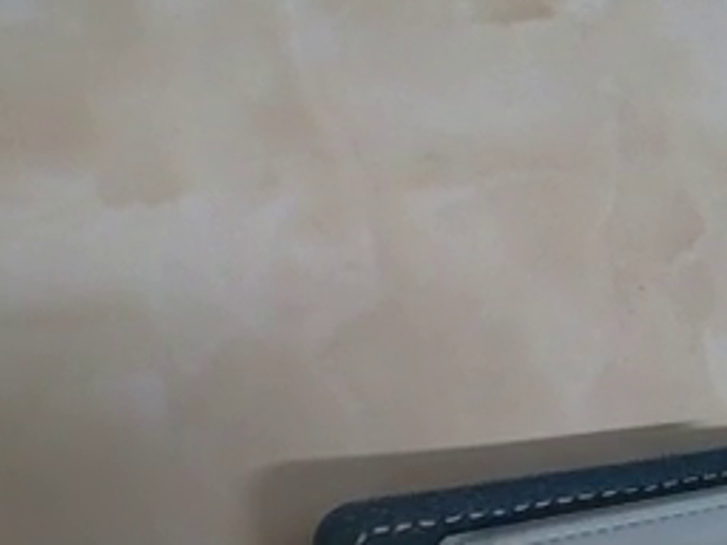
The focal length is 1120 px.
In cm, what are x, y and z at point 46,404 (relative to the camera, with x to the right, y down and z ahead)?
(-3.1, 1.3, 10.8)

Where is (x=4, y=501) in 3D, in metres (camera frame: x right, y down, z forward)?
(-0.035, 0.022, 0.104)

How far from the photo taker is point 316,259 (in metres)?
0.126

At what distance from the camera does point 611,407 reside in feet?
0.452

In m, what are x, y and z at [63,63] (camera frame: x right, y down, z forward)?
(-0.031, -0.022, 0.119)

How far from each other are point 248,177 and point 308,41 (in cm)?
1.9

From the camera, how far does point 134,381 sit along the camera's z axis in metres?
0.113

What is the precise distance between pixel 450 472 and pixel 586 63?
0.057 meters

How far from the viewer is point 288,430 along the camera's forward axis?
11.9 centimetres

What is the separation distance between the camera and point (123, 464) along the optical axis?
0.110 m

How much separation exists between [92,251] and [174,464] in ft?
0.077

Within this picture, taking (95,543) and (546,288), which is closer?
(95,543)

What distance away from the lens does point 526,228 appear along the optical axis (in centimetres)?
13.9

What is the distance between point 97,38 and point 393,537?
0.061 meters

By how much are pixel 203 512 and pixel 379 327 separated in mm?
29

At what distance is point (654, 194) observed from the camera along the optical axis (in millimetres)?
149

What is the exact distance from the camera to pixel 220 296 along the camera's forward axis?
119mm

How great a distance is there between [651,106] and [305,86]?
49mm

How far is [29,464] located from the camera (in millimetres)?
106

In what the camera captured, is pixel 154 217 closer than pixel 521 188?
Yes
